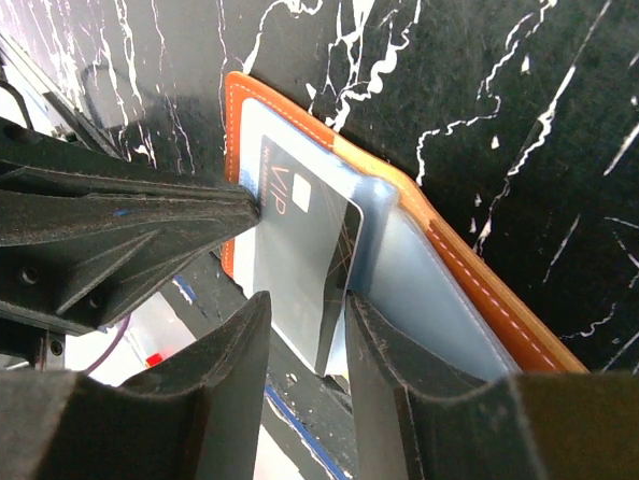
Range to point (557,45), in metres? 0.079 metres.
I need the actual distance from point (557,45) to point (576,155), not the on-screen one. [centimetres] 2.1 centimetres.
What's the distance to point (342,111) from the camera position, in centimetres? 12.6 centimetres.
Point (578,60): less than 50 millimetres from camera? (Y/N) N.
